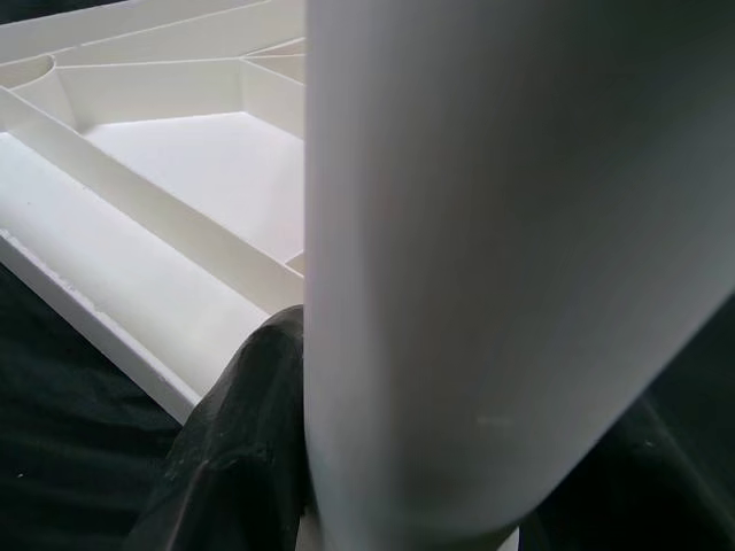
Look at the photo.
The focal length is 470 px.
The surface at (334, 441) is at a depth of 6.1 centimeters.
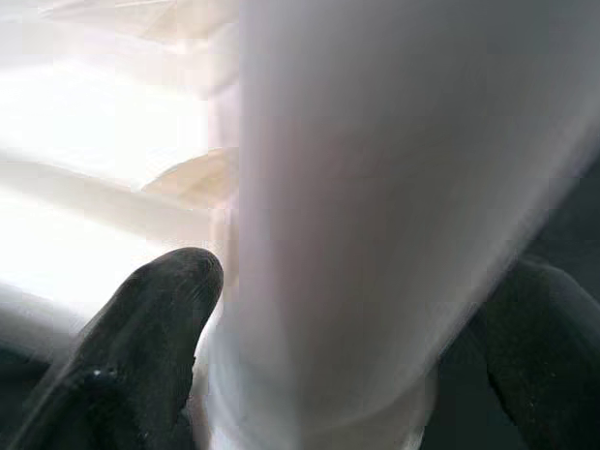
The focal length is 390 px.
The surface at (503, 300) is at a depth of 7.6 centimeters.
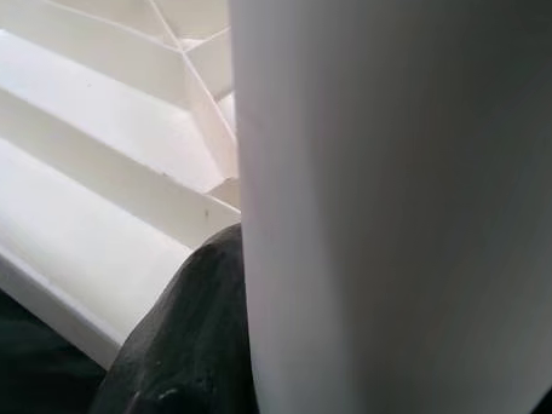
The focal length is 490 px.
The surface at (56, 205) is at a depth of 15.4 centimeters.
